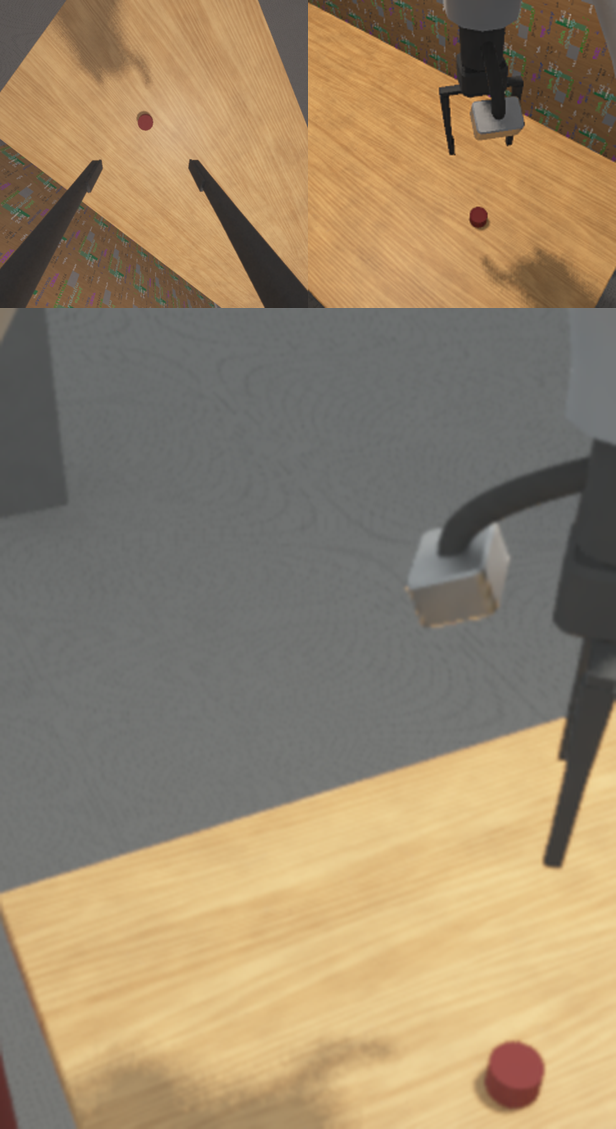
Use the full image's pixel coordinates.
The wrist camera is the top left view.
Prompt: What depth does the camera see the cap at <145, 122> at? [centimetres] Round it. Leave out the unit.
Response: 31

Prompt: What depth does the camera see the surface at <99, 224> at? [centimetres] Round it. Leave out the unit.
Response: 68

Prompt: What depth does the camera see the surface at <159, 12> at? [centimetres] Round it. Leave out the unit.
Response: 25

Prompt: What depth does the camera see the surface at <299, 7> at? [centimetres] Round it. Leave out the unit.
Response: 97

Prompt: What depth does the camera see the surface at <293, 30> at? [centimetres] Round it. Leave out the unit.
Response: 102

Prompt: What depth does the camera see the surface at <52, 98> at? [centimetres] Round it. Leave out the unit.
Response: 31

